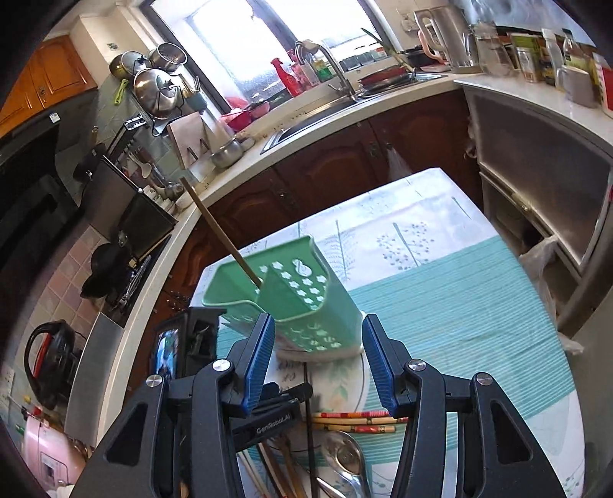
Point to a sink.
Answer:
[306,122]

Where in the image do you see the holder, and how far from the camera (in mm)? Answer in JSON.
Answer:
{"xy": [306, 299], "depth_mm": 276}

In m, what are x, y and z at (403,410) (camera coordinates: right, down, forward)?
(0.029, 0.050, 0.063)

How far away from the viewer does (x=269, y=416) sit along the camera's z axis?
143 mm

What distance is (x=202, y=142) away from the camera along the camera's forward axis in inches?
38.20

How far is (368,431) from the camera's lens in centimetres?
18.5

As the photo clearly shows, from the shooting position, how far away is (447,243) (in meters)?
0.29

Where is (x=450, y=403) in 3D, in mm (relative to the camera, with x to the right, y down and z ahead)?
(47, 50, 61)

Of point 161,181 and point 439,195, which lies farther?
point 161,181

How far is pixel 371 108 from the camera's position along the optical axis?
0.61 m

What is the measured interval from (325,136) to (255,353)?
74.4 centimetres

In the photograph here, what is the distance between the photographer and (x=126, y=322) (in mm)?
473

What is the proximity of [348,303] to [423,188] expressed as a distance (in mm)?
286

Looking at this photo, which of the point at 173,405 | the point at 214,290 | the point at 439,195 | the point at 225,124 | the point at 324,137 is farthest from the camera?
the point at 225,124

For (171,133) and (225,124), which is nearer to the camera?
(171,133)

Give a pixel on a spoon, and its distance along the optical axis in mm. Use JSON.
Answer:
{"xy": [342, 456], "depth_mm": 175}

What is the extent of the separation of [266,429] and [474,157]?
991mm

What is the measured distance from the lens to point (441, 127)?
633 millimetres

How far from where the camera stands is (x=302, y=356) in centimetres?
26.7

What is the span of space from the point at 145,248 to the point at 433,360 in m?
1.06
